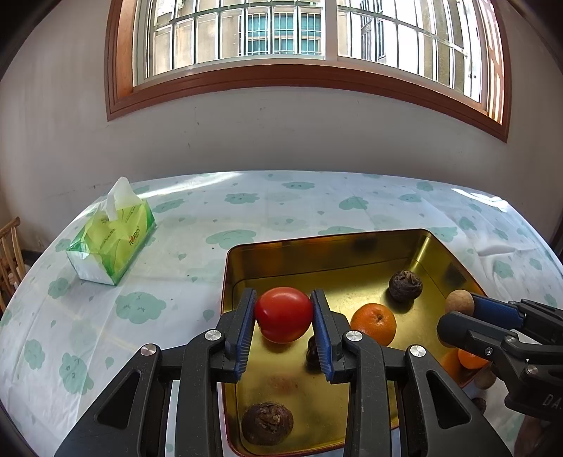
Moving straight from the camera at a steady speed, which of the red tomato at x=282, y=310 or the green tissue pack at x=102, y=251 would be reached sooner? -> The red tomato
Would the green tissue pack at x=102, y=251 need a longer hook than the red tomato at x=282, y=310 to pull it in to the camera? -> Yes
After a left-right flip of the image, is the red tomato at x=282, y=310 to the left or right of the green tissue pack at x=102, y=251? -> Left
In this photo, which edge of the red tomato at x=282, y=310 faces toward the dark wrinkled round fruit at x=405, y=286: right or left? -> Right
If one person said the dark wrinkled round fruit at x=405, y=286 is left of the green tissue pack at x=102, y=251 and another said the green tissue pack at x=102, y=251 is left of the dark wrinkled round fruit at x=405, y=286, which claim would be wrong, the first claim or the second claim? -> The first claim
